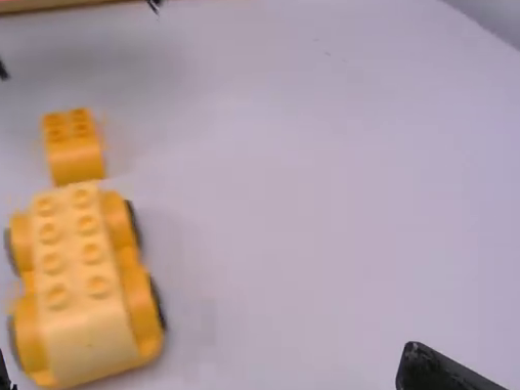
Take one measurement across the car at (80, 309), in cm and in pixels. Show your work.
Actual size ≈ 8.7 cm
Edges: (45, 193), (102, 378)
Apparent size = √((102 - 45)² + (378 - 193)²) = 194 px
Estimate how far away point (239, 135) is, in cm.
27.9
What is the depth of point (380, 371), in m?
0.18
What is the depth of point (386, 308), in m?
0.20
